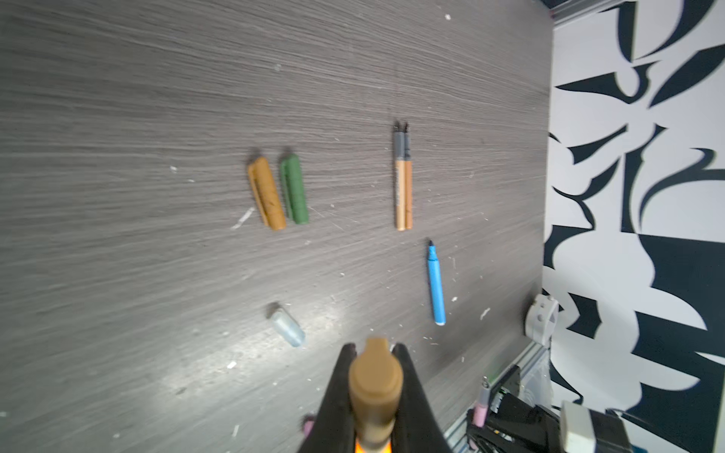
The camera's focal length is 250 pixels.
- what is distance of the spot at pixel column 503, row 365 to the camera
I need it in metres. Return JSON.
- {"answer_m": 0.548}
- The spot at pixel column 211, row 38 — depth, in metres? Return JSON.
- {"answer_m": 0.188}
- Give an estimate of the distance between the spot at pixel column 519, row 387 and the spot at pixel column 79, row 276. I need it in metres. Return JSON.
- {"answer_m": 0.749}
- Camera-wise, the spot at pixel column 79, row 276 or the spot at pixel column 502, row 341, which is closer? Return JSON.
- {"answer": "spot at pixel column 79, row 276"}
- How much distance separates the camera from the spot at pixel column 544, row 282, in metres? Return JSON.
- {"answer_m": 0.709}
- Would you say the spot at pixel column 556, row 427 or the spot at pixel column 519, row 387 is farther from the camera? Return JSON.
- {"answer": "spot at pixel column 519, row 387"}
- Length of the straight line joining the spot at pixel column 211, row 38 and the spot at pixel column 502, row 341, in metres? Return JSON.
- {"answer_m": 0.643}
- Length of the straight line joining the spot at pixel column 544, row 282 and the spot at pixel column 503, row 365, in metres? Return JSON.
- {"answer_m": 0.285}
